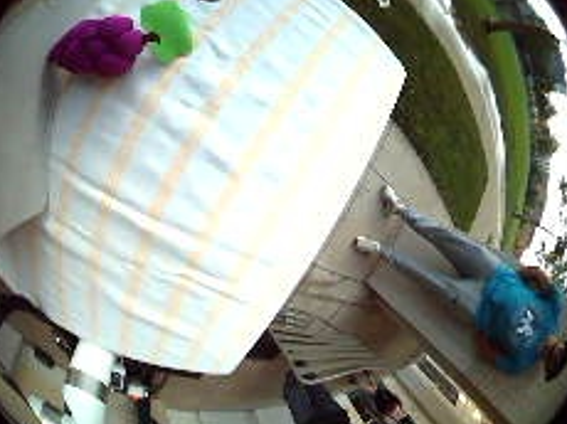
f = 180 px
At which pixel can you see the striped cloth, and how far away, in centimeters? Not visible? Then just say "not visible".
[220, 183], 20.4 cm
